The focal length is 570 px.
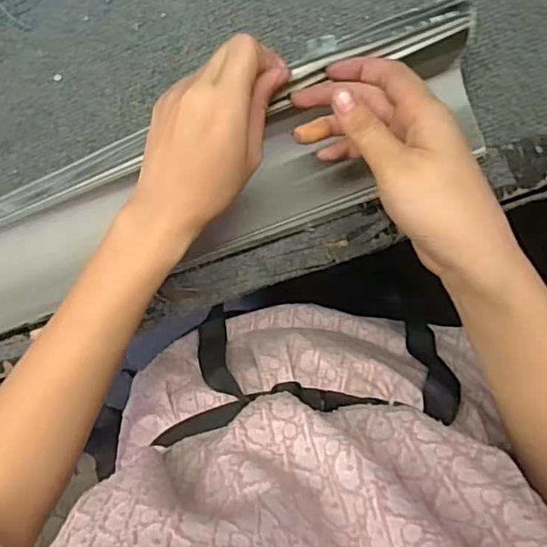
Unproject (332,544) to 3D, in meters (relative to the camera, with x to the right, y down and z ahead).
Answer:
(0.021, 0.109, 0.257)

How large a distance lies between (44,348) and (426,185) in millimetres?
241

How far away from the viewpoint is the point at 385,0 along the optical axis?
1.356 ft

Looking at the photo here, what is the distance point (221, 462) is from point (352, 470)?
63mm

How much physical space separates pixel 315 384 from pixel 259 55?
222 millimetres

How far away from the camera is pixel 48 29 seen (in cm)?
41.6

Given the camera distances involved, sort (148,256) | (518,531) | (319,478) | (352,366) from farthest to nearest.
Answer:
(352,366) → (148,256) → (319,478) → (518,531)

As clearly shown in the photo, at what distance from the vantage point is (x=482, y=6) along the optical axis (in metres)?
0.411

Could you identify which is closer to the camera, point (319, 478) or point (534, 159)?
point (319, 478)

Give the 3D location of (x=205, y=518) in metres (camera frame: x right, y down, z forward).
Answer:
(-0.028, 0.093, 0.232)

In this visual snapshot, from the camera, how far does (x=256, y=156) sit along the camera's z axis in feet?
1.135

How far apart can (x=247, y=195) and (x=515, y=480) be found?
23.5 centimetres

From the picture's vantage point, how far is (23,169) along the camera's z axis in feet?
1.414

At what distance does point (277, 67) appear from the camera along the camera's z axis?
330 millimetres

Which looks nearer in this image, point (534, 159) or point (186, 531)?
point (186, 531)

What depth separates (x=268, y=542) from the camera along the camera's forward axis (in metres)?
0.232

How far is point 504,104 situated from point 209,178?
9.18 inches

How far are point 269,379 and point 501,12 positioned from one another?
307 mm

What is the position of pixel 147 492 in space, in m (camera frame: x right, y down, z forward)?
(-0.057, 0.094, 0.257)

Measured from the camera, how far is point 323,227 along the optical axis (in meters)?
0.439

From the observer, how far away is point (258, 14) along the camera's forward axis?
0.413 metres

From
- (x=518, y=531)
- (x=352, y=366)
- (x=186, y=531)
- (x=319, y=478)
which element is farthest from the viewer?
(x=352, y=366)

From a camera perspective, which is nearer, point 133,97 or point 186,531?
point 186,531
